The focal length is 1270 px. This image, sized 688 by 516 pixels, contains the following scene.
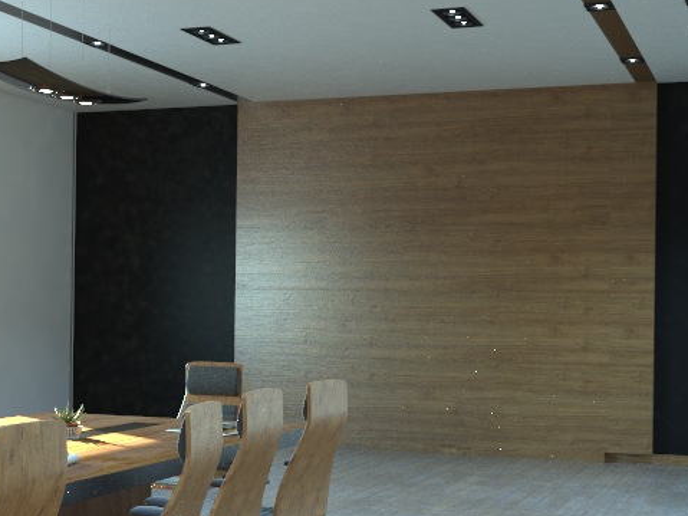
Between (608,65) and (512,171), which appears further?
(512,171)

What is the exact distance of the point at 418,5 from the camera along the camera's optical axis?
9.48 metres

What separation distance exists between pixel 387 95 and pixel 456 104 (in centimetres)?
75

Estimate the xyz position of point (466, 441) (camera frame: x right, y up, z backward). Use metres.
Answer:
(1.24, -1.88, -12.99)

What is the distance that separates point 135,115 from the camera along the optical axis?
14498mm

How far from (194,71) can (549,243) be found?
3.89 metres

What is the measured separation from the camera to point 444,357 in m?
13.1

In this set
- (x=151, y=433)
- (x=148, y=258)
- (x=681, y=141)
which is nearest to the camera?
(x=151, y=433)

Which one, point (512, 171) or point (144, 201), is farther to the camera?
point (144, 201)

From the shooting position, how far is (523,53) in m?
11.2

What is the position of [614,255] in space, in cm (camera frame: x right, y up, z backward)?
(264, 2, -1260)

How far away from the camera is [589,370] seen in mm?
12622

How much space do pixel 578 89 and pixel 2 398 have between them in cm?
675

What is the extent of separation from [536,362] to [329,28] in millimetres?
4356

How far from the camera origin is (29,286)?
13.8 meters

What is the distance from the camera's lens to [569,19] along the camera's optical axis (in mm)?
9929

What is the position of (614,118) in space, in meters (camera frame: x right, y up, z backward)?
(2.64, 1.36, -12.66)

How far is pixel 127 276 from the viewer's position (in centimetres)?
1445

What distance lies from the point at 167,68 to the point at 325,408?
6584mm

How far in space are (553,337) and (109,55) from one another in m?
5.11

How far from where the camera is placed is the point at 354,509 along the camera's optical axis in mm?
9295

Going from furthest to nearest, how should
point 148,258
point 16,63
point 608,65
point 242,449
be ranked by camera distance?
point 148,258
point 608,65
point 16,63
point 242,449

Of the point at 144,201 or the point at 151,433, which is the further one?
the point at 144,201
